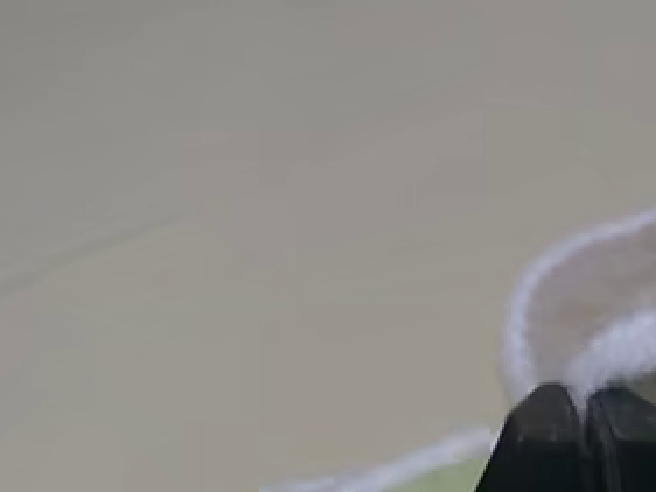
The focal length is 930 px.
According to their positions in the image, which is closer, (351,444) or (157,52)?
(351,444)

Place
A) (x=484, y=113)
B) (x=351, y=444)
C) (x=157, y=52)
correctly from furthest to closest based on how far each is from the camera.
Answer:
1. (x=157, y=52)
2. (x=484, y=113)
3. (x=351, y=444)

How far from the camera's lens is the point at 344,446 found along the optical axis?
298 millimetres

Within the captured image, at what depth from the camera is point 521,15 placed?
18.25 inches

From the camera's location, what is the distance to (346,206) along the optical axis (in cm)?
39.6

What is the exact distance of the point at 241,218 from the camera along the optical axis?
420 mm

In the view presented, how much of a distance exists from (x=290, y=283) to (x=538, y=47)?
17.1 centimetres

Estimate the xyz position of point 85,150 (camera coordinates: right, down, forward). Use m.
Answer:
(-0.127, -0.049, 0.524)

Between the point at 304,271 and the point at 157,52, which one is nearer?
the point at 304,271

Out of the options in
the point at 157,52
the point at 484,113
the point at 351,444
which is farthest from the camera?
the point at 157,52

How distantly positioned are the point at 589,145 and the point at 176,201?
0.195m

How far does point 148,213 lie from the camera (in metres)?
0.452

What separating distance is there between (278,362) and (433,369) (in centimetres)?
6.2

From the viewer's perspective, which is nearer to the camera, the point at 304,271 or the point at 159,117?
the point at 304,271

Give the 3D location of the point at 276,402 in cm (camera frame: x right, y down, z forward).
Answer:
(-1.7, 5.5, 32.5)

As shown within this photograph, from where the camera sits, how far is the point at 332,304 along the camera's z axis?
35.3 cm

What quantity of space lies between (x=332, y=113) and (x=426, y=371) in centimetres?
18.7

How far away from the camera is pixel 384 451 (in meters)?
0.291

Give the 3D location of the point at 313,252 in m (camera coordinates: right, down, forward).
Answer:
(-0.005, 0.004, 0.381)

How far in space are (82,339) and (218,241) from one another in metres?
0.068

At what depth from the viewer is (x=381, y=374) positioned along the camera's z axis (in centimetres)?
31.5

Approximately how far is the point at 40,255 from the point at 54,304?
43mm

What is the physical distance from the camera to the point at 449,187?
380mm
